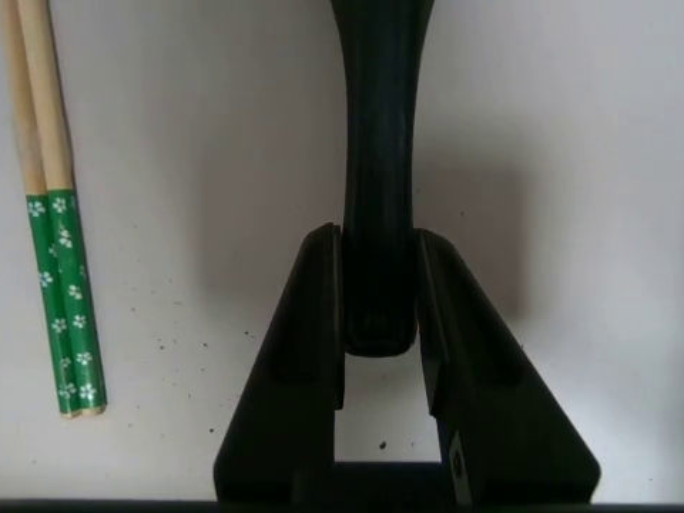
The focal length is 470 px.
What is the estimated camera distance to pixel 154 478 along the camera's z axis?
0.550ft

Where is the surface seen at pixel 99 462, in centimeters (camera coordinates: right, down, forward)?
(-8.8, 7.5, 16.9)

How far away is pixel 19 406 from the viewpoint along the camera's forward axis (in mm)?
169

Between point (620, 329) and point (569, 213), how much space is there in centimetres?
4.3

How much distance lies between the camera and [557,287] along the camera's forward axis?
0.149 metres

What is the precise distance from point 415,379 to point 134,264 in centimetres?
10.1

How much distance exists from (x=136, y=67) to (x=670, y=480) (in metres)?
0.222

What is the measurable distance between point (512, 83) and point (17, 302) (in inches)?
7.06

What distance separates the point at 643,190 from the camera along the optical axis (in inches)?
5.47

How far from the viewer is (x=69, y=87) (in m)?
0.154

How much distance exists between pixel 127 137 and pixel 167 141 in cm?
1.4

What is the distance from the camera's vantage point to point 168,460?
0.546ft

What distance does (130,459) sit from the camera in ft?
0.550

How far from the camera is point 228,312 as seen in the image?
0.159m

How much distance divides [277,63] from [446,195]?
0.220ft

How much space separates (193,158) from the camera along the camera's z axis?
15.5 cm

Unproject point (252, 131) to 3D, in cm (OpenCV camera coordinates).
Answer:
(-2.9, -4.1, 15.2)

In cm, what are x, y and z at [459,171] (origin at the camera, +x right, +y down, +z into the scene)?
(3.6, -2.6, 14.2)
